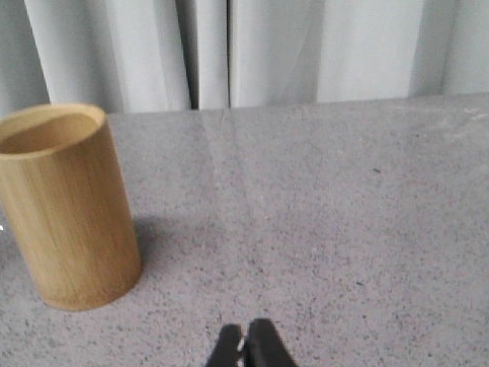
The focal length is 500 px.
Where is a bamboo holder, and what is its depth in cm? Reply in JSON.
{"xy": [50, 156], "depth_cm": 29.4}
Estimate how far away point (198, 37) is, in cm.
62.4
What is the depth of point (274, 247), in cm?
41.2
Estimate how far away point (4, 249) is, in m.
0.43
